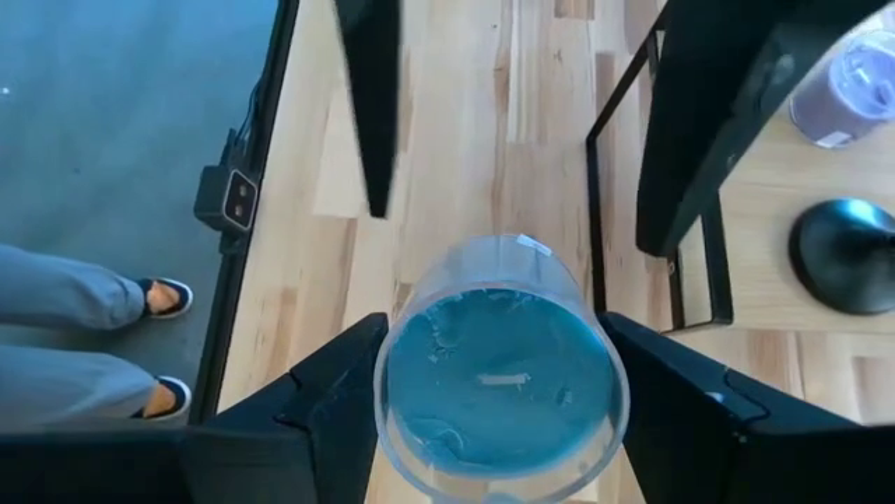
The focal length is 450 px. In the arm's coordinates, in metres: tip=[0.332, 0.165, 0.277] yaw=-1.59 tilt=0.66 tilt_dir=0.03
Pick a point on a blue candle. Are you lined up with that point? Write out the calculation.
Blue candle: at (499, 371)
Where the gripper would land if it went straight down: (500, 328)
Gap right in the picture ≈ -0.001 m
Gap up in the picture ≈ -0.011 m
Picture right, in the arm's axes = (cos(yaw), sin(yaw)) = (cos(-1.59), sin(-1.59)) = (-0.019, -1.000)
Picture up, in the arm's axes = (-sin(yaw), cos(yaw)) = (1.000, -0.019)
Move = gap right · picture right + gap up · picture up = -0.001 · (-0.019, -1.000) + (-0.011) · (1.000, -0.019) = (-0.011, 0.001) m
Target = tip + move = (0.332, 0.165) + (-0.011, 0.001) = (0.321, 0.166) m
Length of the move = √((-0.011)² + 0.001²) = 0.011 m
Lined up (within 0.02 m)? 0.011 < 0.02, so yes
